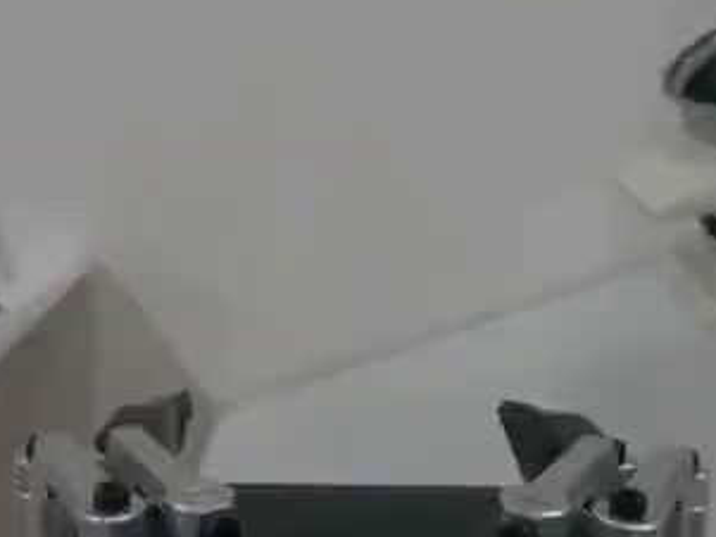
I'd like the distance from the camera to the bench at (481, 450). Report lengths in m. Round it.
0.58
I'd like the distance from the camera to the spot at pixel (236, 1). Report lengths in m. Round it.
0.66
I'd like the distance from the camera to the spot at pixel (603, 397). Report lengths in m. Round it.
0.58
